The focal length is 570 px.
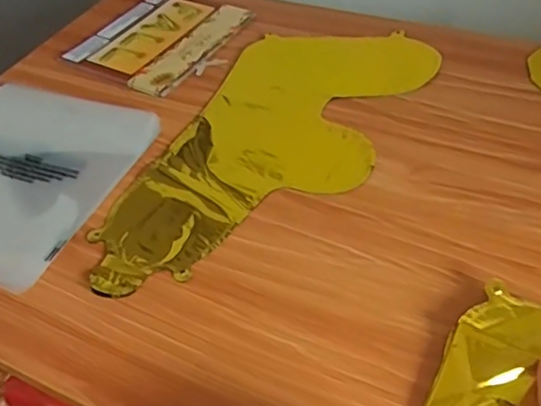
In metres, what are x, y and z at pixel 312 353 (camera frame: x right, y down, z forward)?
(0.030, 0.107, 0.403)

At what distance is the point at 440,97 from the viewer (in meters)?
0.588

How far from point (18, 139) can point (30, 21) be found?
123.4cm

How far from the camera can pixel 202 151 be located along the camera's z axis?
560mm

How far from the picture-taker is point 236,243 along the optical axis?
1.542ft

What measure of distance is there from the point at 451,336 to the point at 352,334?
0.226 feet

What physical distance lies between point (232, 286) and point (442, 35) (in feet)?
1.321

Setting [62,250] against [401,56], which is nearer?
[62,250]

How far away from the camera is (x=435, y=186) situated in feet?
1.640

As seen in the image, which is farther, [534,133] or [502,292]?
[534,133]

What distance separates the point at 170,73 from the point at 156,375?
36.9cm

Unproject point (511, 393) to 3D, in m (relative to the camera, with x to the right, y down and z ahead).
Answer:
(0.156, 0.123, 0.365)

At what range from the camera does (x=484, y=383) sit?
368 millimetres

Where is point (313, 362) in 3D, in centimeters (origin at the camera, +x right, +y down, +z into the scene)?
(3.0, 11.2, 39.8)

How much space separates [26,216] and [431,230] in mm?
351

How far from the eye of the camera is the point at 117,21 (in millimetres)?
730

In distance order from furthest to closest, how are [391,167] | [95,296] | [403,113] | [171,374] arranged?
[403,113], [391,167], [95,296], [171,374]

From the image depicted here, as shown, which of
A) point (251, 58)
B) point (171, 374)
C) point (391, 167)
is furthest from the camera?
point (251, 58)

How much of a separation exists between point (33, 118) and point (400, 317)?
1.330 feet

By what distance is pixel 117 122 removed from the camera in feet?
1.845

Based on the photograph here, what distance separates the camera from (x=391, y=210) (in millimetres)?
488

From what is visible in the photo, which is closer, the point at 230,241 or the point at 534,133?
the point at 230,241

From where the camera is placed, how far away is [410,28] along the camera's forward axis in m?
0.672
